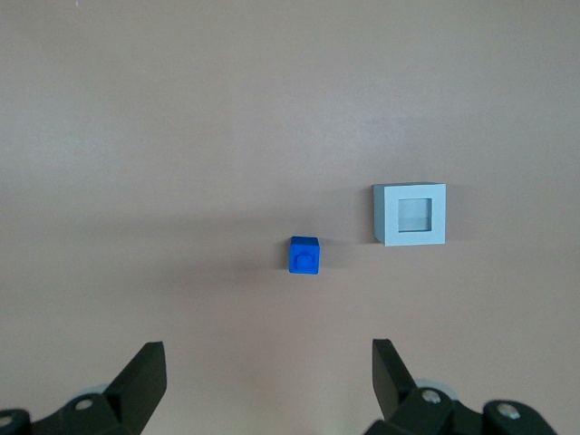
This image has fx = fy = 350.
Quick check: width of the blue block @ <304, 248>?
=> 4.6 centimetres
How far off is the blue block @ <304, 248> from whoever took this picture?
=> 54.0 centimetres
